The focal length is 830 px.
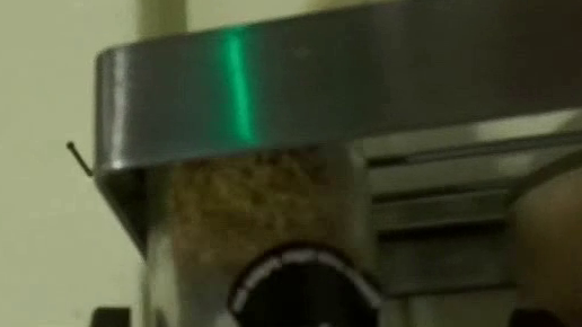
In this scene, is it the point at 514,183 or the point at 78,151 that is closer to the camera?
the point at 514,183

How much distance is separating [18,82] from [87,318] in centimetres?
7.6

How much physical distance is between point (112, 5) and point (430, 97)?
12.6 centimetres

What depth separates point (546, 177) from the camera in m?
0.18

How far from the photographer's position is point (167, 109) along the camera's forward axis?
0.14m

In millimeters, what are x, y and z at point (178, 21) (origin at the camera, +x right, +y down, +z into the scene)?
(-34, -43, 254)

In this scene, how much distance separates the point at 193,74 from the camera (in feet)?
0.47

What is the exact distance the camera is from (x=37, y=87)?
0.23 meters

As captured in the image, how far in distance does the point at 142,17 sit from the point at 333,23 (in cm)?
10.2

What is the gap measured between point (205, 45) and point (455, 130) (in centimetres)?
4.4

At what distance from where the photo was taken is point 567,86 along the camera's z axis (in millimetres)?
139

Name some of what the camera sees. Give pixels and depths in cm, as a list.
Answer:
- bottom shelf (483, 60): 14.2 cm

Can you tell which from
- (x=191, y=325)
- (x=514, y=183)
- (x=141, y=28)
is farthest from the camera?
(x=141, y=28)

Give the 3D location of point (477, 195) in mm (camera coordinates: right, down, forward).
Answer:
(41, 8, 195)

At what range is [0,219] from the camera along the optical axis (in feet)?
0.67

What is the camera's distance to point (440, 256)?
0.21 m

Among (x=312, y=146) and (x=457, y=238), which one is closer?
(x=312, y=146)

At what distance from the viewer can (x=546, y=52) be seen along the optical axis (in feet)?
0.47
